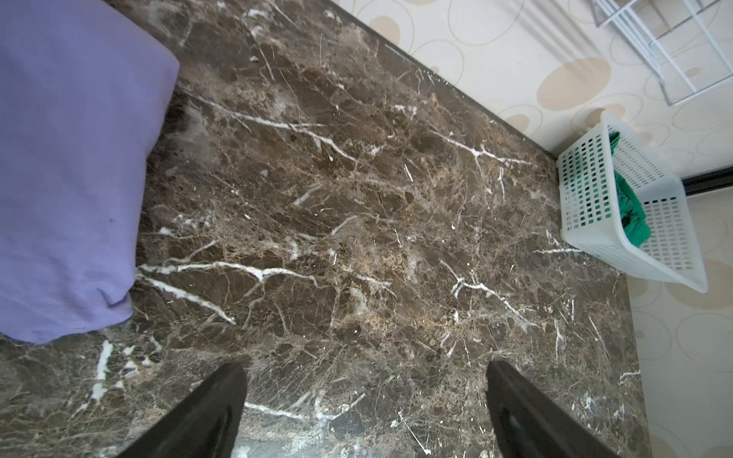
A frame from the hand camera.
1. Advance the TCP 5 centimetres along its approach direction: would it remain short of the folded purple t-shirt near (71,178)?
yes
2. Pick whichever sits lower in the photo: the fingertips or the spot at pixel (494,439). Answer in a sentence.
The spot at pixel (494,439) is lower in the photo.
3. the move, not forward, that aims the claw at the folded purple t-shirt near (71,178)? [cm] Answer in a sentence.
The planar move that aligns the end effector with the folded purple t-shirt near (71,178) is 20.2 centimetres to the left and 3.7 centimetres up.
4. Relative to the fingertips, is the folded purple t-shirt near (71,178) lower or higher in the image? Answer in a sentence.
In the image, the folded purple t-shirt near (71,178) appears higher than the fingertips.
